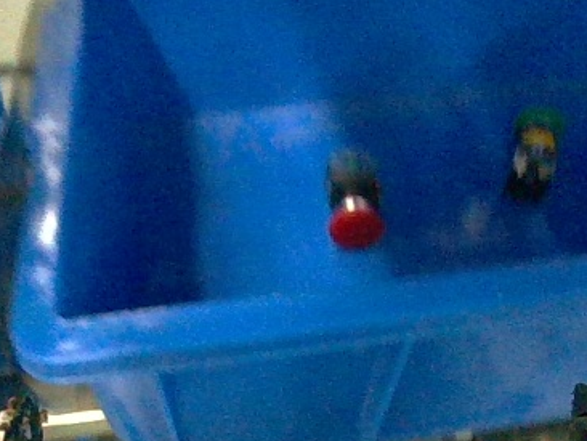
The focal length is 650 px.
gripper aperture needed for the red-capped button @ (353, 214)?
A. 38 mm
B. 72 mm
A.

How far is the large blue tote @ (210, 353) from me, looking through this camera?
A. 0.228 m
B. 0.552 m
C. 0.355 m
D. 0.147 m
A.

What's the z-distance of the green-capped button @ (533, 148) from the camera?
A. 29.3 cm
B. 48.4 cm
B.

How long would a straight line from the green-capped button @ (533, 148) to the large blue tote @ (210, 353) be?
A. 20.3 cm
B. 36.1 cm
B.

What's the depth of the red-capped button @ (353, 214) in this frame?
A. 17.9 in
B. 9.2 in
A.

